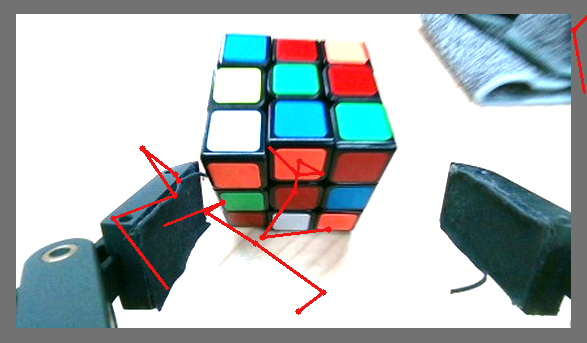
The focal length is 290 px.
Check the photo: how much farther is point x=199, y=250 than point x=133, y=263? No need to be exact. Approximately 5 cm.
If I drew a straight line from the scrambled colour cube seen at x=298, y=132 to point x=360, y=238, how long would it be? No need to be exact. roughly 6 cm
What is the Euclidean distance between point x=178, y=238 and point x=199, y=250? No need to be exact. ~4 cm
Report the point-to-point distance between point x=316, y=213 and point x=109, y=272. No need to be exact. Around 7 cm, point to point.
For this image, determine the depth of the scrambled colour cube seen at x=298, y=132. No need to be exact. The camera is 8 cm from the scrambled colour cube seen at x=298, y=132.
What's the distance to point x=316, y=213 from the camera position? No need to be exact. Approximately 11 cm.
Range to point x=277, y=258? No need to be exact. Approximately 12 cm.
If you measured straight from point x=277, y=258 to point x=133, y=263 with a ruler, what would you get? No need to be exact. Around 6 cm, point to point.
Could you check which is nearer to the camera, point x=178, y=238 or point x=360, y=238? Point x=178, y=238, it seems.
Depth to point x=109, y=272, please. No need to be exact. Estimated at 6 cm.
